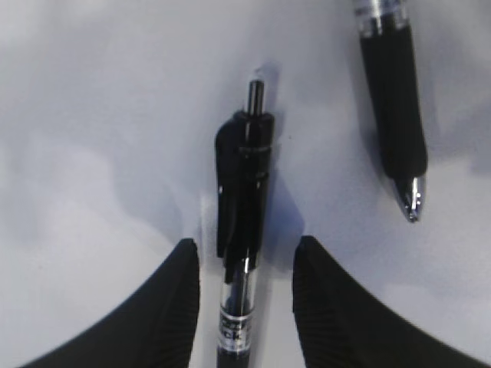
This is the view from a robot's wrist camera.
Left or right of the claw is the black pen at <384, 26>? right
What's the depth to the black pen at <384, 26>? about 88 mm
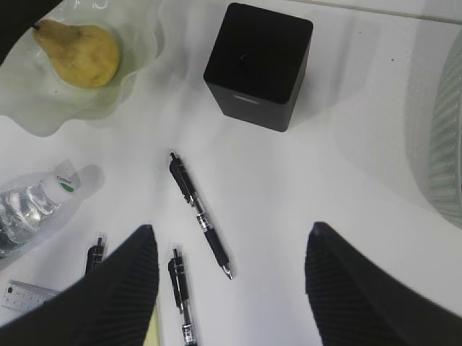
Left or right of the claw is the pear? left
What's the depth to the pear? about 368 mm
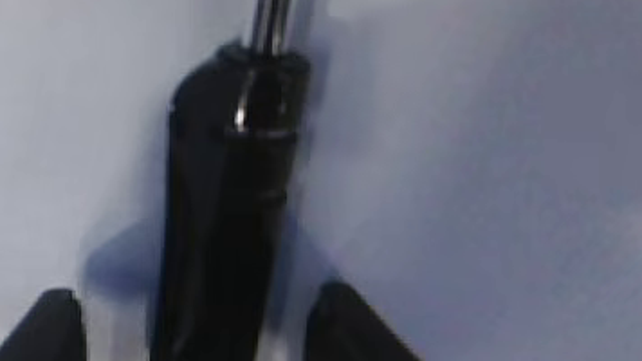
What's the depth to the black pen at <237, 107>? about 104 mm
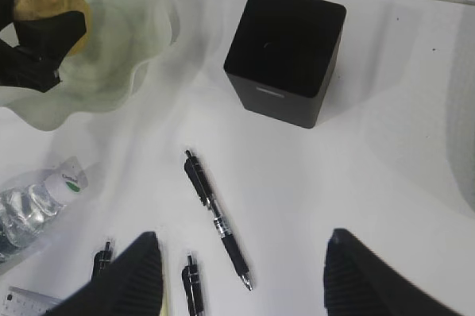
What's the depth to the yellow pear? about 300 mm
